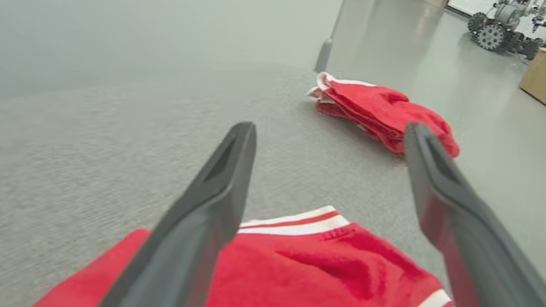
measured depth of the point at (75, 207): 266 mm
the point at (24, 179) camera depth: 276 mm
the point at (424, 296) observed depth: 204 mm
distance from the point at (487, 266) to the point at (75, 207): 263 mm
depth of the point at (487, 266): 64 mm
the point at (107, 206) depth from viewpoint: 273 mm
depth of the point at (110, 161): 311 mm
